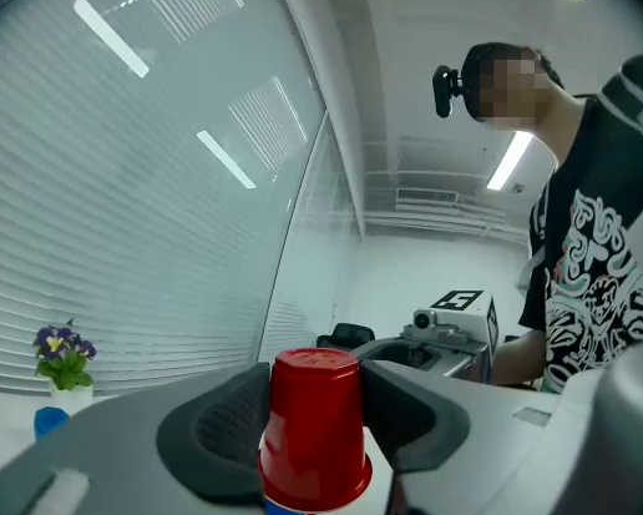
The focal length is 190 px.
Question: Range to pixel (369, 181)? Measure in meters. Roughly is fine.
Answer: 2.94 m

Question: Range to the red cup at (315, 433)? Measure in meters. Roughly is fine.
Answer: 0.08 m

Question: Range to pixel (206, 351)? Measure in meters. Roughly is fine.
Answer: 0.47 m

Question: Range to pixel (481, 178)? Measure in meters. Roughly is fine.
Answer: 2.14 m

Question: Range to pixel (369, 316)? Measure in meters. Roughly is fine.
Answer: 2.71 m

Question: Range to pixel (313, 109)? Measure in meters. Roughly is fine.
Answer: 0.96 m

